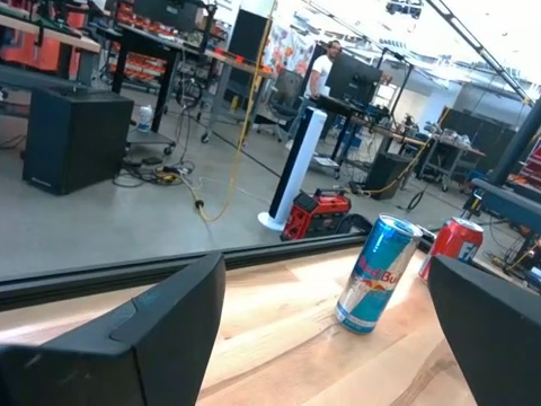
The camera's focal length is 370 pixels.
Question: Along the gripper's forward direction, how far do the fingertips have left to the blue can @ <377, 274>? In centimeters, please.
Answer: 24.8 centimeters

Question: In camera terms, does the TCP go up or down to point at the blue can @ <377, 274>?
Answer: down

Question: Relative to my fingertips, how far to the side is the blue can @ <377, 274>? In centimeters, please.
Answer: right 7.7 centimeters

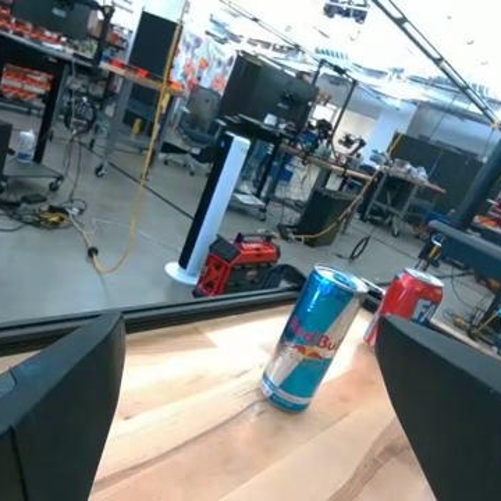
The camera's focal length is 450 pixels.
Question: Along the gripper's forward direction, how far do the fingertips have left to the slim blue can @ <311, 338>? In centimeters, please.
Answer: 24.7 centimeters

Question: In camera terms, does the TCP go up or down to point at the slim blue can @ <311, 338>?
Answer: down

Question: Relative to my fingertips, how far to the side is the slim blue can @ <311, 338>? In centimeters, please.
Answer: right 7.6 centimeters

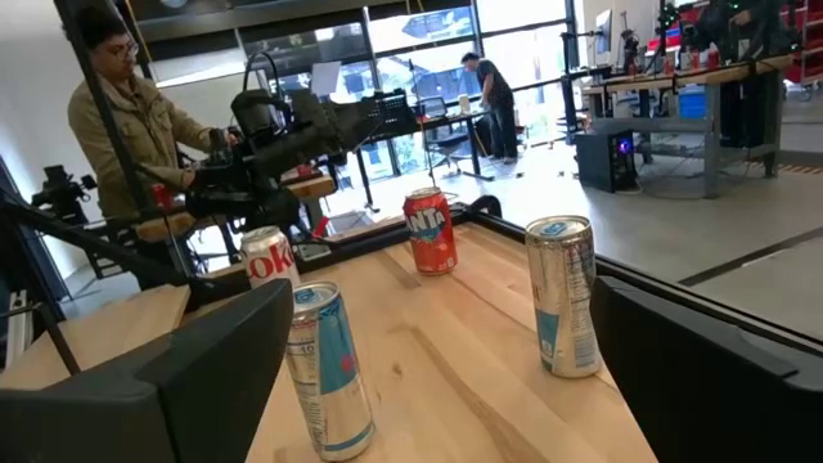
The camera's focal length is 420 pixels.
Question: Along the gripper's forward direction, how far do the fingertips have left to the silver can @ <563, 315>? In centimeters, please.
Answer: 20.1 centimeters

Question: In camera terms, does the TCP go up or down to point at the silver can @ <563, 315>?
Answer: down

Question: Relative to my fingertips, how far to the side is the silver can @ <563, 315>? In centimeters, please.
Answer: right 11.5 centimeters

